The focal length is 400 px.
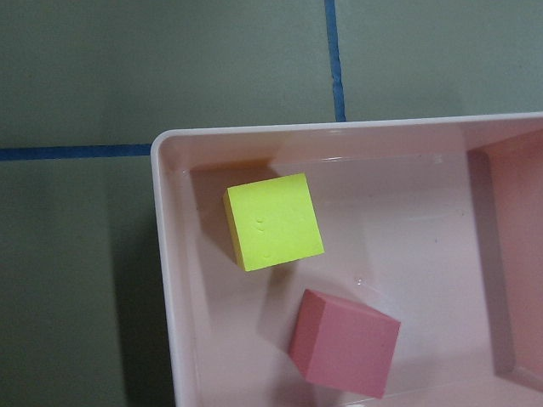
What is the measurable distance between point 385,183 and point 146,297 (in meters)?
0.236

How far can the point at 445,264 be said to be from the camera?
37.8cm

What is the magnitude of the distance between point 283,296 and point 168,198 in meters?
0.137

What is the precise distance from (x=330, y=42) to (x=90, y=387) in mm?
367

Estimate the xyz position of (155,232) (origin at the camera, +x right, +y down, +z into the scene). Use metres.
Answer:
(-0.098, 0.024, 0.334)

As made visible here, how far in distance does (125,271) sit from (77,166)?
0.095 metres

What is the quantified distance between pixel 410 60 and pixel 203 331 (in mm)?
320

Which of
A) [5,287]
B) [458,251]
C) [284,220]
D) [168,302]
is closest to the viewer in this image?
[168,302]

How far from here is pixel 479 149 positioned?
1.274 feet

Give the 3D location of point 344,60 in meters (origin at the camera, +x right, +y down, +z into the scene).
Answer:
(0.069, -0.136, 0.376)

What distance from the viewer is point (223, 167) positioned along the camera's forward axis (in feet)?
1.125

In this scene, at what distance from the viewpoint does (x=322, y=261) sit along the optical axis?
357 millimetres

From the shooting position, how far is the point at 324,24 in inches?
14.75

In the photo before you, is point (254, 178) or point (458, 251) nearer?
point (254, 178)

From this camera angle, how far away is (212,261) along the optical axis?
340 millimetres

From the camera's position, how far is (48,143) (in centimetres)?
32.5

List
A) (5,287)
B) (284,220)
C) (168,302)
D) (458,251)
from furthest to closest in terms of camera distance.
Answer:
(458,251)
(5,287)
(284,220)
(168,302)

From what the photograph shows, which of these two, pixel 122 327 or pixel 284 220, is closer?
pixel 284 220

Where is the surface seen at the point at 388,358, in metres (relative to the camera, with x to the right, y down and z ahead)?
(0.089, 0.118, 0.300)

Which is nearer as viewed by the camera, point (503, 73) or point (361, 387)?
point (361, 387)

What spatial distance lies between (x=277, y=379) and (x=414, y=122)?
0.239 m

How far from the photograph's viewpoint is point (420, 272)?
373mm

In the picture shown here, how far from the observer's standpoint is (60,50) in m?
0.331
